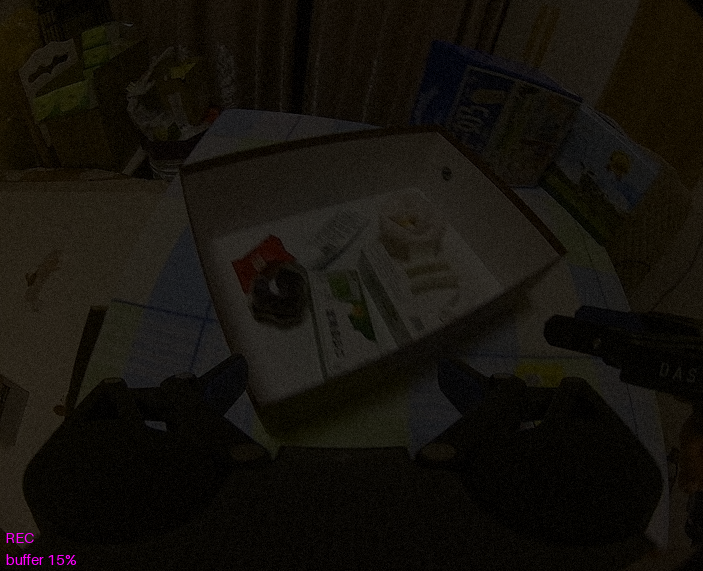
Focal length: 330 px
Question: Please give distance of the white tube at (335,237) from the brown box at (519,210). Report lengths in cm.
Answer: About 22.5 centimeters.

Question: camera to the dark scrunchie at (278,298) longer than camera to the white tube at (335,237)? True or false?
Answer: False.

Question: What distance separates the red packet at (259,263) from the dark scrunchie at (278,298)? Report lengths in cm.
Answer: About 5.1 centimeters.

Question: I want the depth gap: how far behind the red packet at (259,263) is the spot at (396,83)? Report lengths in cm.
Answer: About 96.8 centimeters.

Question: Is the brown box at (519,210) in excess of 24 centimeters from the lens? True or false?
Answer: True.

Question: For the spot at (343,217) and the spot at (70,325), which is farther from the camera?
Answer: The spot at (70,325).

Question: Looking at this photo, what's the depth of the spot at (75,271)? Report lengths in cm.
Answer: About 61.3 centimeters.

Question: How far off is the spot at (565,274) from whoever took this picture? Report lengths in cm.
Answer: About 44.6 centimeters.

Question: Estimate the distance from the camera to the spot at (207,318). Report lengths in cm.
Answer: About 32.3 centimeters.

